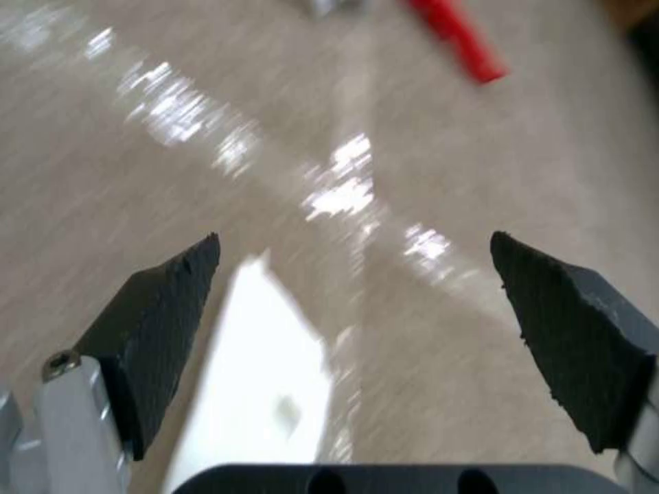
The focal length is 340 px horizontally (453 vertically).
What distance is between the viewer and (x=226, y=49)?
30.8 centimetres

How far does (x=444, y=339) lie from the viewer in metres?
0.34

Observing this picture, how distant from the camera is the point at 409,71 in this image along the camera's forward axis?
0.47 metres

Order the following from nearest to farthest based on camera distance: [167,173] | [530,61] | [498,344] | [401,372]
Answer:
[167,173] → [401,372] → [498,344] → [530,61]

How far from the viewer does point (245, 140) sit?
0.29 meters

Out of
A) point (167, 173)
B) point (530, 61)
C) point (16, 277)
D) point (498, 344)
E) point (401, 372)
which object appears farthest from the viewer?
point (530, 61)

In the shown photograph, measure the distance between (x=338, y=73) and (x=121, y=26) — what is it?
0.21 metres

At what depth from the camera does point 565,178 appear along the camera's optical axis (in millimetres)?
669

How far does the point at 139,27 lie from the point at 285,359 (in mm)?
229

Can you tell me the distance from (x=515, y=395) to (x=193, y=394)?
1.135ft

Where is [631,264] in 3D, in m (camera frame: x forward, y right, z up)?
(0.719, 0.649, -0.027)

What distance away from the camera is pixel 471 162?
0.49 meters

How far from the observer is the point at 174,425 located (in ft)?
0.65

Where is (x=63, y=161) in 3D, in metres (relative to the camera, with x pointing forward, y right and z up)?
(0.210, -0.167, 0.041)

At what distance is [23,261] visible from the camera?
7.26 inches

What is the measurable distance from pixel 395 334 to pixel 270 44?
250mm

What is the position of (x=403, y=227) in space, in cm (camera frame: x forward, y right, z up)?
(36.4, 8.0, 1.7)

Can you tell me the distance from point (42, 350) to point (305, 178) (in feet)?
0.68

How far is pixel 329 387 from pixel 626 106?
1.48 m

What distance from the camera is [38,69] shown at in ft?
0.72

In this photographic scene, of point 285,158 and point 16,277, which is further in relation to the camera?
point 285,158

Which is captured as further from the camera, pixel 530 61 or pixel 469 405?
pixel 530 61
